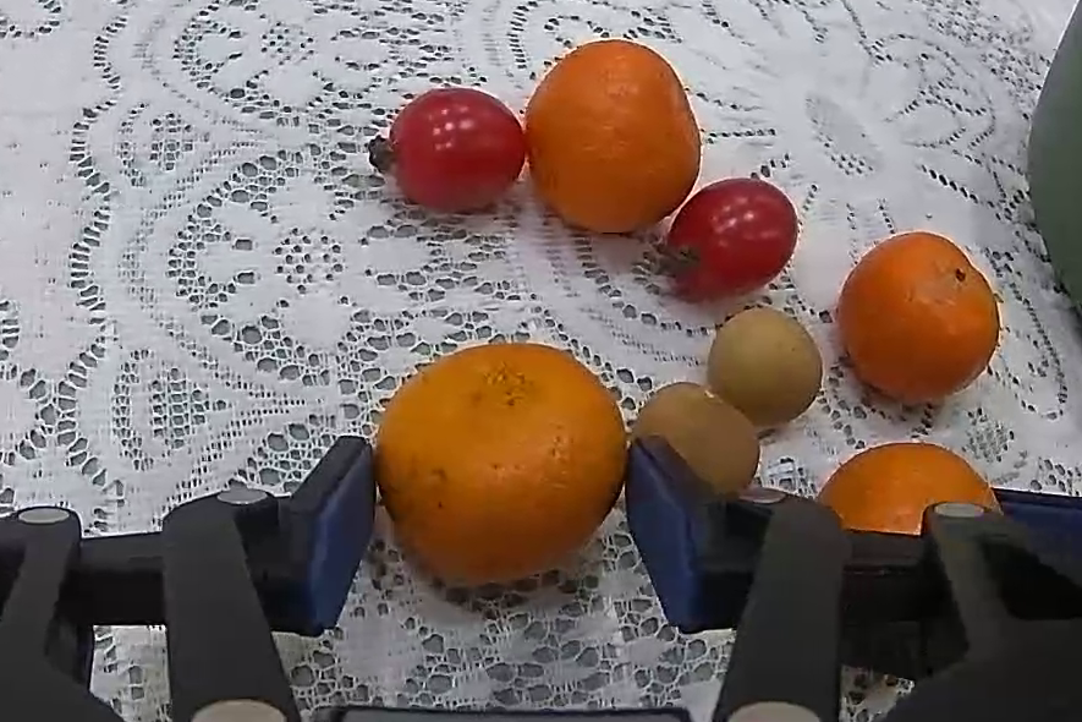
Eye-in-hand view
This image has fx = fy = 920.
### On screen, is the red tomato at (732, 234) positioned down or up compared with the orange at (501, 449)? Answer in JSON.
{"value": "up"}

### Depth check: is the red tomato at (732, 234) closer to or farther from the camera than the orange at (501, 449) is? Answer closer or farther. Answer in JSON.
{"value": "farther"}

### in the frame, does the red tomato at (732, 234) sit left or right of the orange at (501, 449)? Answer in JSON.
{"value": "right"}

### with the cherry tomato at (454, 151) as reference, is the orange at (501, 449) up or down in the image
Answer in JSON.
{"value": "down"}

### Quick check: is the cherry tomato at (454, 151) too wide for fingers that open to 2 cm? Answer in JSON.
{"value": true}

### Which horizontal direction does the red tomato at (732, 234) take toward the cherry tomato at (454, 151) in this image, right or left? Answer in JSON.
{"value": "left"}

